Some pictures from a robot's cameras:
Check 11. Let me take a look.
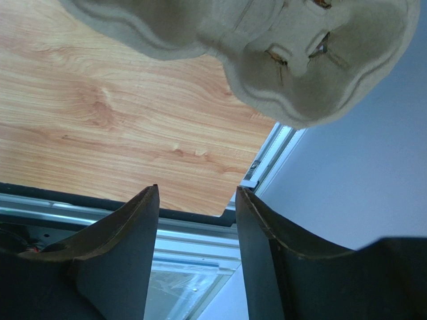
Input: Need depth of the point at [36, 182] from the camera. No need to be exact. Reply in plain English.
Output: Around 11 in.
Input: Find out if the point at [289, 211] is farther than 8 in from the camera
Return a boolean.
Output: True
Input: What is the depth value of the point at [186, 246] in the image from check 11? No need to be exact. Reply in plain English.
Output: 15 in.
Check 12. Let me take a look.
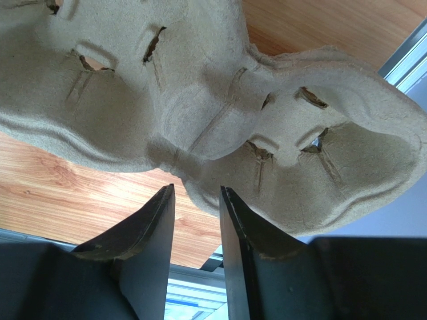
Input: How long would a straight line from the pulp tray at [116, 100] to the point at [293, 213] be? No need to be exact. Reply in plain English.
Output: It comes to 5 in.
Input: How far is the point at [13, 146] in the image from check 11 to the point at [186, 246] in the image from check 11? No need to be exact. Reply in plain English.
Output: About 9 in, straight-line.
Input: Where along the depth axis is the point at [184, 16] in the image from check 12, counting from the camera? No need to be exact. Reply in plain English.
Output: The depth is 5 in.
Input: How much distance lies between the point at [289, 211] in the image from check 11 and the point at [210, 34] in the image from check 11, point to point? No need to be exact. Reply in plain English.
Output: I get 10 in.
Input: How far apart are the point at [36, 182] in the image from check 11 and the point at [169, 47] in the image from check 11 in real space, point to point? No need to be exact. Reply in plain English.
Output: About 8 in.
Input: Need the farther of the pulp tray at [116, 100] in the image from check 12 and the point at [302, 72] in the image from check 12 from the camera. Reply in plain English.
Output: I think the pulp tray at [116, 100] in the image from check 12.
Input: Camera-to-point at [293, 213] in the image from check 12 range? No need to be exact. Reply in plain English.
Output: It's 7 in away.
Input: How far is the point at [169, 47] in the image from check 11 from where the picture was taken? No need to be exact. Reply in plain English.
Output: Close to 6 in.
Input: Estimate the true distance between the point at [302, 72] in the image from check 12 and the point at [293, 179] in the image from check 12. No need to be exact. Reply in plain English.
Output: 4 in
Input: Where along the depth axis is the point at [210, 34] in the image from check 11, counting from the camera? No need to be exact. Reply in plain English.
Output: I'd estimate 7 in.
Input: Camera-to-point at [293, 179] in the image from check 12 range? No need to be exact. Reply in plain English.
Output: 7 in from the camera.
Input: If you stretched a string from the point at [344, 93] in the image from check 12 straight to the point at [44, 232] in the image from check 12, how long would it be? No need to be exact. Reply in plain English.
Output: Close to 11 in.
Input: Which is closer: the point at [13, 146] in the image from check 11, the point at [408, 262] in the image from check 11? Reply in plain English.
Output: The point at [408, 262] in the image from check 11, by the look of it.
